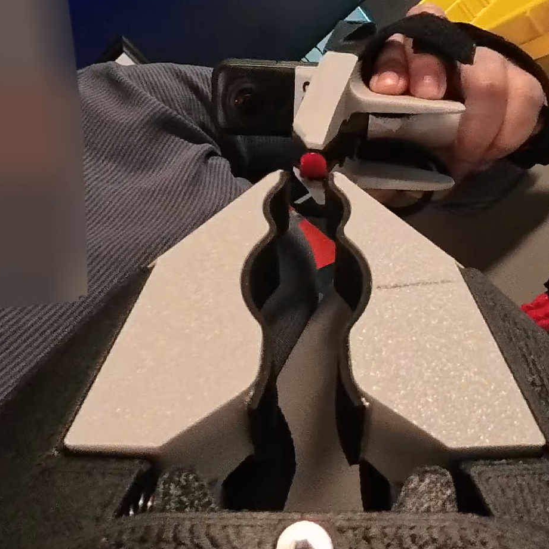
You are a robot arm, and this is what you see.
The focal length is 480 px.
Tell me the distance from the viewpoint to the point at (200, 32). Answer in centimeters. ~174.2 cm.
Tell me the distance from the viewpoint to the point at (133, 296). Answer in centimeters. ~9.2 cm.
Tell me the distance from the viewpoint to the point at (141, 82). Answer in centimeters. ~37.8 cm.
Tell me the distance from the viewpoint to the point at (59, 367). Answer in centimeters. ~8.0 cm.
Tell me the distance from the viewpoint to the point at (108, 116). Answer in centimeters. ~35.3 cm.
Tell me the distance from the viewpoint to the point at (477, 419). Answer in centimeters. ~6.8 cm.
